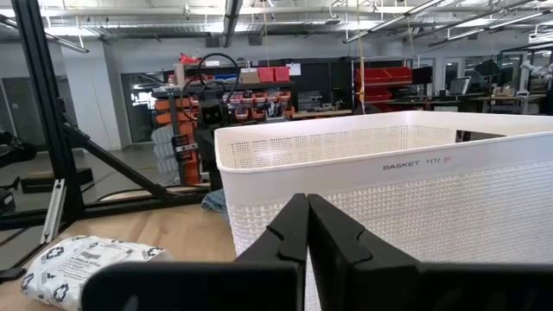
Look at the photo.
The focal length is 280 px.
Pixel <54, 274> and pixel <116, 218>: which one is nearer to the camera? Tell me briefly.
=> pixel <54, 274>
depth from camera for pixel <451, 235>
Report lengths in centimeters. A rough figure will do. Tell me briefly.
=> The camera is 22 centimetres from pixel <451, 235>.
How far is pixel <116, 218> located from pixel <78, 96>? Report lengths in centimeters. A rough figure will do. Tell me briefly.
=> Straight line: 513 centimetres.
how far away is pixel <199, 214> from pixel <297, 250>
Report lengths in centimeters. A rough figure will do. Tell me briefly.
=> approx 62 centimetres
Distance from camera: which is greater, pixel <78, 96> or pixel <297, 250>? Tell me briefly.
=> That would be pixel <78, 96>.
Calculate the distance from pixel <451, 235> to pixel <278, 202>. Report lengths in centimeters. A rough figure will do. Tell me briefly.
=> approx 14 centimetres
